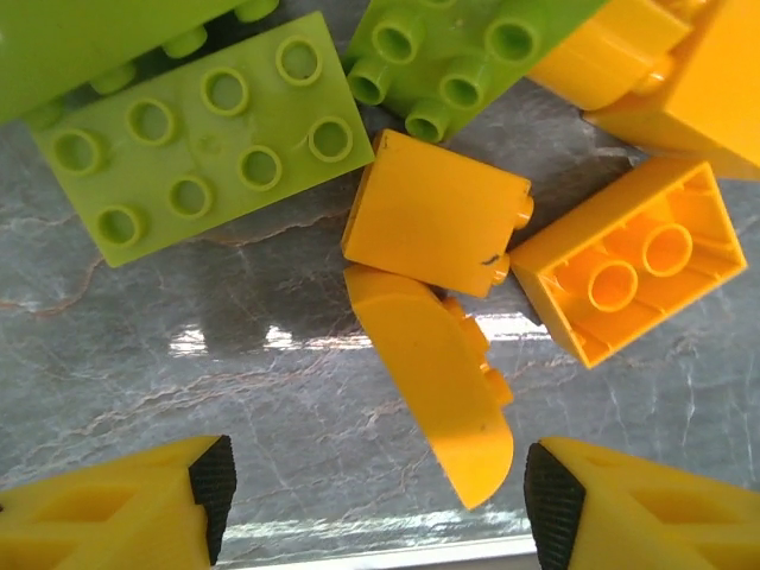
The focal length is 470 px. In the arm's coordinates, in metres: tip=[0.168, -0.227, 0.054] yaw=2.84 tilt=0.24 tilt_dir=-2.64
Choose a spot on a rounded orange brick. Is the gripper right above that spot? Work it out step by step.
Rounded orange brick: pixel (434, 380)
Spot straight below the gripper: (355, 362)
Offset right in the picture ~ 0.015 m
Offset up in the picture ~ 0.009 m, after correcting for the viewing angle (in raw pixels, the point is below the landing spot)
Picture right, in the arm's axes = (cos(yaw), sin(yaw)) = (cos(2.84), sin(2.84)) = (-0.955, 0.297)
Picture up, in the arm's axes = (-sin(yaw), cos(yaw)) = (-0.297, -0.955)
Move = offset right * picture right + offset up * picture up = 0.015 * (-0.955, 0.297) + 0.009 * (-0.297, -0.955) = (-0.017, -0.004) m
New position = tip + move = (0.168, -0.227) + (-0.017, -0.004) = (0.151, -0.231) m
Distance to move = sqrt((-0.017)**2 + (-0.004)**2) = 0.017 m
Lined up (within 0.02 m)? 0.017 < 0.02, so yes
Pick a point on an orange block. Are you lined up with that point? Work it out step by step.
Orange block: pixel (441, 214)
Spot straight below the gripper: (355, 362)
Offset right in the picture ~ 0.020 m
Offset up in the picture ~ 0.045 m
Picture right, in the arm's axes = (cos(yaw), sin(yaw)) = (cos(2.84), sin(2.84)) = (-0.955, 0.297)
Picture up, in the arm's axes = (-sin(yaw), cos(yaw)) = (-0.297, -0.955)
Move = offset right * picture right + offset up * picture up = 0.020 * (-0.955, 0.297) + 0.045 * (-0.297, -0.955) = (-0.032, -0.037) m
New position = tip + move = (0.168, -0.227) + (-0.032, -0.037) = (0.136, -0.264) m
Distance to move = sqrt((-0.032)**2 + (-0.037)**2) = 0.049 m
Lined up (within 0.02 m)? 0.049 >= 0.02, so no
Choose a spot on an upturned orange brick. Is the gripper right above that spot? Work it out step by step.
Upturned orange brick: pixel (629, 273)
Spot straight below the gripper: (355, 362)
Offset right in the picture ~ 0.066 m
Offset up in the picture ~ 0.029 m
Picture right, in the arm's axes = (cos(yaw), sin(yaw)) = (cos(2.84), sin(2.84)) = (-0.955, 0.297)
Picture up, in the arm's axes = (-sin(yaw), cos(yaw)) = (-0.297, -0.955)
Move = offset right * picture right + offset up * picture up = 0.066 * (-0.955, 0.297) + 0.029 * (-0.297, -0.955) = (-0.072, -0.008) m
New position = tip + move = (0.168, -0.227) + (-0.072, -0.008) = (0.096, -0.235) m
Distance to move = sqrt((-0.072)**2 + (-0.008)**2) = 0.072 m
Lined up (within 0.02 m)? 0.072 >= 0.02, so no
